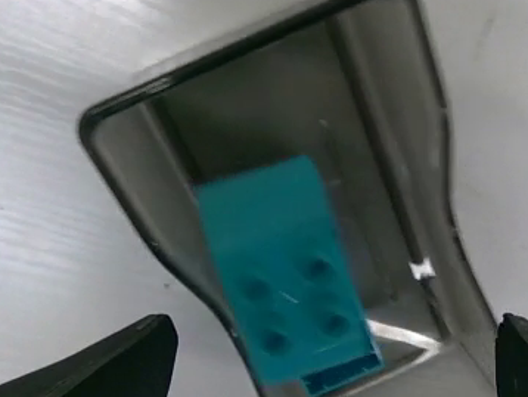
the smoky dark-grey translucent plastic box near (385, 101) ahead of fingertips along the gripper's pointing direction: 0.088 metres
the smoky dark-grey translucent plastic box near (385, 101) horizontal side vs hand: right
